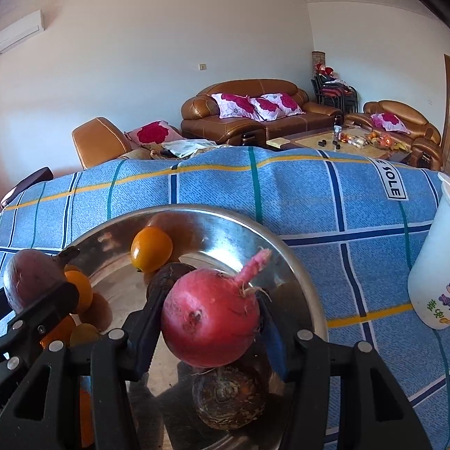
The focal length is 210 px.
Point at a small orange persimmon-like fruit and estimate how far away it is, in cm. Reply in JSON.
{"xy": [151, 253], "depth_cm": 17.2}
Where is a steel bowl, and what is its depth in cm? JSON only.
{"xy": [310, 294], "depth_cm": 10.6}
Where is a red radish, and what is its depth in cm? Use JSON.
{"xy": [210, 317], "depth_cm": 8.5}
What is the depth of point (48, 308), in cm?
8.6
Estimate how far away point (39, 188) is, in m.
0.261
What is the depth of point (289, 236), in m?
0.174
